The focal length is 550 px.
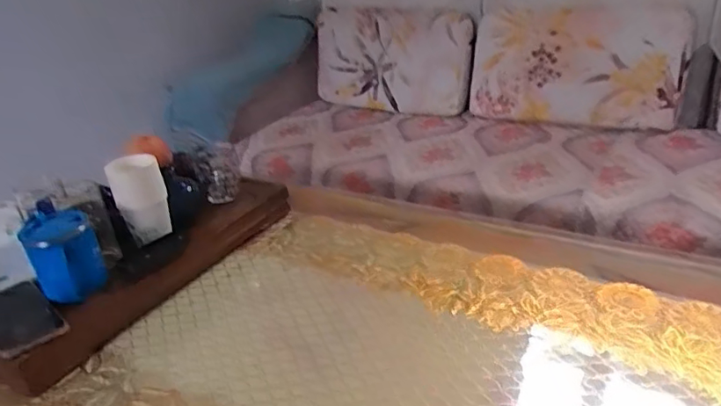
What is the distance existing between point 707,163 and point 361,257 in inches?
36.71

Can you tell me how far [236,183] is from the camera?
1.003 metres

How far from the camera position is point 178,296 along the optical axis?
845 millimetres

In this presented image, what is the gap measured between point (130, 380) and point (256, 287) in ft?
0.747

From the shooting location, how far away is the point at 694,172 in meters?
1.286

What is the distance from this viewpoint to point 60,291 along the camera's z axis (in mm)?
726

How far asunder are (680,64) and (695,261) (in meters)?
0.787

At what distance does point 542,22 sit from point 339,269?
1.004 metres

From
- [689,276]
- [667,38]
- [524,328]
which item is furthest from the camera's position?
[667,38]

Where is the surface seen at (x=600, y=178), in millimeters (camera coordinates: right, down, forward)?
(563, -57, 1298)

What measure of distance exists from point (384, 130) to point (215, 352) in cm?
110.5

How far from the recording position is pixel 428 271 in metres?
0.859

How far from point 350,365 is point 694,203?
89.0 cm

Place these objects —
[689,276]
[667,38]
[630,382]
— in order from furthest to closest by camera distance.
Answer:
[667,38] → [689,276] → [630,382]

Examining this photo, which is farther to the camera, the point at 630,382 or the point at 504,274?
the point at 504,274

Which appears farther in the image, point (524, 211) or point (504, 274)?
point (524, 211)

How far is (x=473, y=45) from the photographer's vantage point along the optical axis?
1635 mm

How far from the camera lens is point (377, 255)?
2.985 feet

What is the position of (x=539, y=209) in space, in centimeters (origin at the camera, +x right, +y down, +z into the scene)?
(40.6, 1.5, 125.6)

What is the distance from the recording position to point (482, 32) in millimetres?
1611

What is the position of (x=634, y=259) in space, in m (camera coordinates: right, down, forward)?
(0.428, 0.089, 0.865)

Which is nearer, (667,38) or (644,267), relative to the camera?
(644,267)

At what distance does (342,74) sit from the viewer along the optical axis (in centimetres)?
192.8
